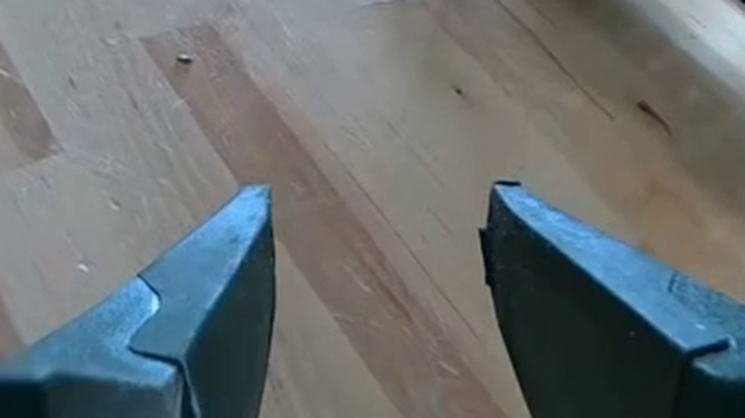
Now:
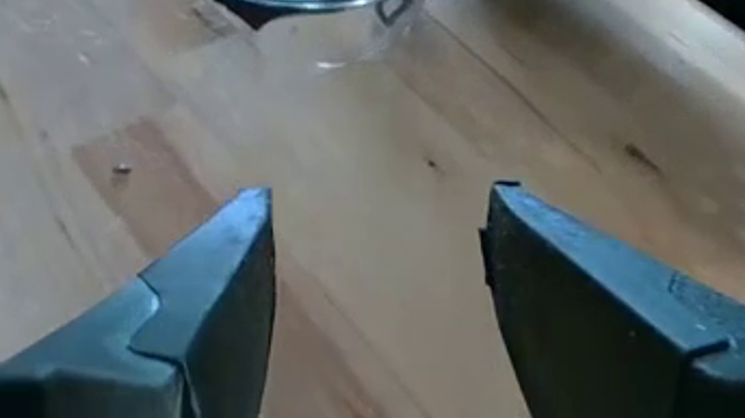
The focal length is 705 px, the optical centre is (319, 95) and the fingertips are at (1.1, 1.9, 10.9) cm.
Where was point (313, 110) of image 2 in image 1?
[356, 35]
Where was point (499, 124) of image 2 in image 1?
[523, 69]
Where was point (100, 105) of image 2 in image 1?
[167, 6]
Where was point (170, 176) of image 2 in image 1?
[227, 71]
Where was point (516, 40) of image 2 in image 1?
out of view
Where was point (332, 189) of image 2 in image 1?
[369, 101]
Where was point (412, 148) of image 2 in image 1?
[442, 77]
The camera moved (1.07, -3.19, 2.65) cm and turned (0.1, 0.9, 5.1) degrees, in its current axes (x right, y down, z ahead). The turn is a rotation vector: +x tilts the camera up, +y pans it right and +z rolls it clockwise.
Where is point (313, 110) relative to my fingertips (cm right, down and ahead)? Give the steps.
Same point in image 1: (356, 35)
Lens distortion: small
Without the rotation = (356, 35) rotated by (-0.1, -0.9, -5.1) degrees = (339, 34)
Disparity in y = 34 - 110 = -76 px
Pixels from centre = 34 - 95 = -61 px
Depth = (focal length * move down - pixels from centre * move ahead) / disparity = (705 * (-3.19) - (-61) * 2.65) / (-76) = (-2248.95 - (-161.65)) / (-76) = -2087.3 / (-76) = 27.5 cm
Right of the camera = (x - centre x) * depth / focal length = (313 - 319) * 27.5 / 705 = -0.2 cm
Down from the camera = (y - centre y) * depth / focal length = (110 - 95) * 27.5 / 705 = 0.6 cm
Offset = (right, down, depth) - fingertips = (-0.2, 0.6, 27.5) - (1.1, 1.9, 10.9) = (-1.3, -1.3, 16.6) cm
Between the fingers? no
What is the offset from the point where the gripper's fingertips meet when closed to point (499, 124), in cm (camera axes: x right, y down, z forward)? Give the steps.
Same point in image 1: (523, 69)
Lens distortion: small
Without the rotation = (523, 69) rotated by (-0.1, -0.9, -5.1) degrees = (508, 53)
Disparity in y = 53 - 124 = -71 px
Pixels from centre = 53 - 95 = -42 px
Depth = (focal length * move down - pixels from centre * move ahead) / disparity = (705 * (-3.19) - (-42) * 2.65) / (-71) = (-2248.95 - (-111.3)) / (-71) = -2137.65 / (-71) = 30.1 cm
Right of the camera = (x - centre x) * depth / focal length = (499 - 319) * 30.1 / 705 = 7.7 cm
Down from the camera = (y - centre y) * depth / focal length = (124 - 95) * 30.1 / 705 = 1.2 cm
Offset = (right, down, depth) - fingertips = (7.7, 1.2, 30.1) - (1.1, 1.9, 10.9) = (6.6, -0.7, 19.2) cm
Between the fingers? no
